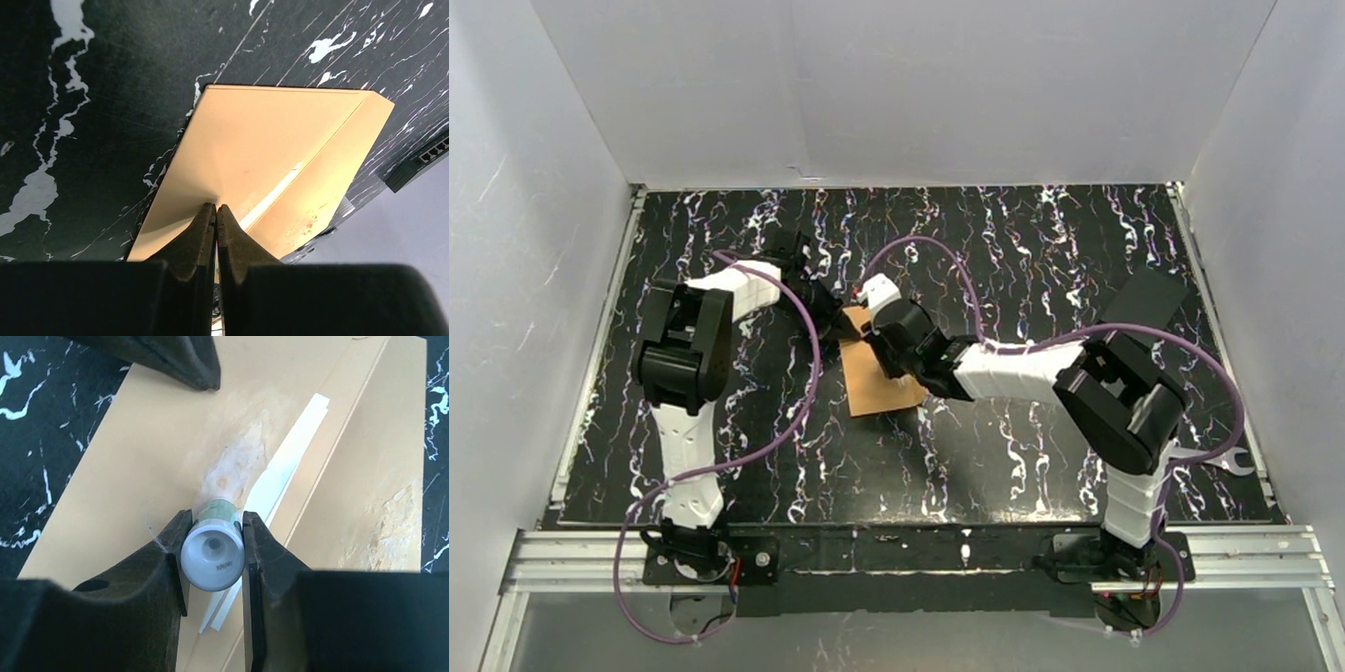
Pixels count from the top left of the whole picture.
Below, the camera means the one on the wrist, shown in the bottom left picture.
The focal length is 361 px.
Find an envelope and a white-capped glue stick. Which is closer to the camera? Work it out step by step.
Envelope: pixel (157, 448), depth ≈ 17.8 cm
White-capped glue stick: pixel (212, 554), depth ≈ 11.4 cm
Comparison: 11.4 < 17.8
Closer: white-capped glue stick
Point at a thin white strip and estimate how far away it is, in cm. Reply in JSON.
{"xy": [287, 460], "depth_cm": 18.2}
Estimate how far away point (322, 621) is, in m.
0.035
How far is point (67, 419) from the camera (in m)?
0.178
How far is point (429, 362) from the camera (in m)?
0.189
